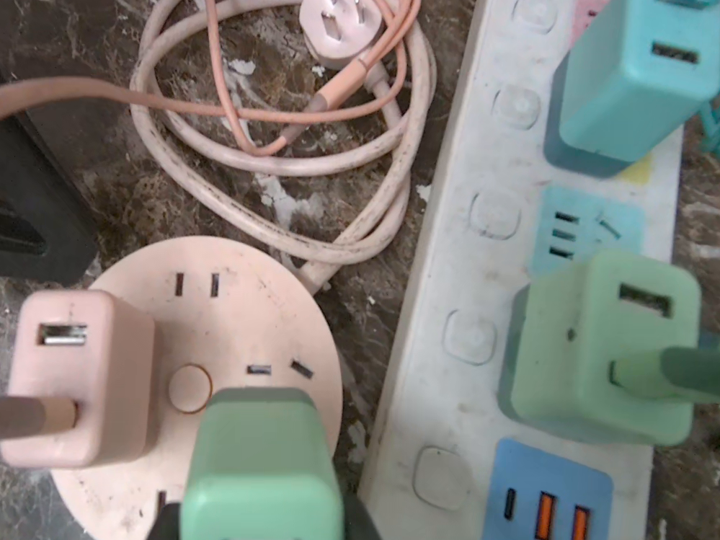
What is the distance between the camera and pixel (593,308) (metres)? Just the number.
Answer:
0.129
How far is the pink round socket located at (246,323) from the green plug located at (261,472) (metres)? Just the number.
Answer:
0.088
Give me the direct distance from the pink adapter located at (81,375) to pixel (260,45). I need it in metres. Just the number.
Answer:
0.170
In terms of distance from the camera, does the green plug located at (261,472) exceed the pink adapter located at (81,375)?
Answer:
No
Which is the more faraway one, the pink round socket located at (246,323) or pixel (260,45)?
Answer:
pixel (260,45)
